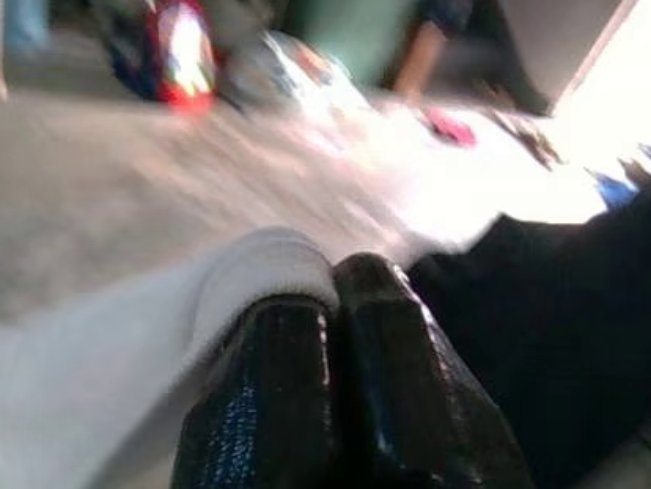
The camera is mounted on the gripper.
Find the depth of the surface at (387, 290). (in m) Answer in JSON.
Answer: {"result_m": 0.08}
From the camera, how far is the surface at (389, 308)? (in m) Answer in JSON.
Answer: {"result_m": 0.07}
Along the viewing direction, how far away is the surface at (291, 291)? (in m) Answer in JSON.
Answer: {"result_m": 0.08}
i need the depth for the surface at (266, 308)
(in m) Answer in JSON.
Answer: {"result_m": 0.07}
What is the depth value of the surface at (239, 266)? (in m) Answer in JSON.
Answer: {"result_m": 0.09}
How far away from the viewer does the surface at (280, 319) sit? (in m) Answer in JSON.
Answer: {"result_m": 0.07}
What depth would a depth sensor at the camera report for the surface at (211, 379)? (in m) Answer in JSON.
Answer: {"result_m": 0.07}
